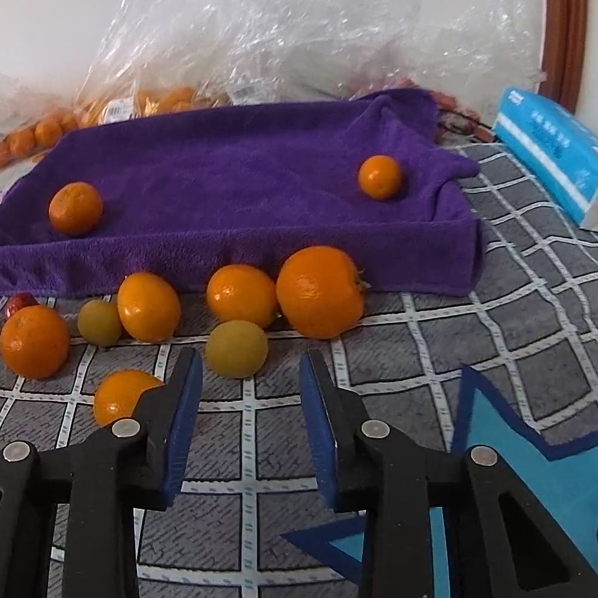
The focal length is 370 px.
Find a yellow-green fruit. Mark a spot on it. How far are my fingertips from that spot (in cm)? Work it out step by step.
Where the fingertips would meet: at (253, 368), depth ≈ 12.9 cm
Yellow-green fruit: at (235, 351), depth ≈ 15.5 cm
Ahead = object depth − fingertip depth = 15.5 − 12.9 = 2.6 cm
Right of the fingertips ≈ -0.8 cm
Down from the fingertips ≈ 0.0 cm
Distance = √(ahead² + right² + down²) = √(2.6² + (-0.8)² + 0.0²) = 2.7 cm
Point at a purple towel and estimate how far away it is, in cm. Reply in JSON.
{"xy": [202, 192], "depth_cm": 27.7}
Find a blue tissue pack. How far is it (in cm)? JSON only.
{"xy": [546, 141], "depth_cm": 22.6}
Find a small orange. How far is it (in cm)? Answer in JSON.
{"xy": [119, 391], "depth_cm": 13.2}
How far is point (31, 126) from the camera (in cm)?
41.3
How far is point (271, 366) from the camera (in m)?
0.165
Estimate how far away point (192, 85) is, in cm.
40.4
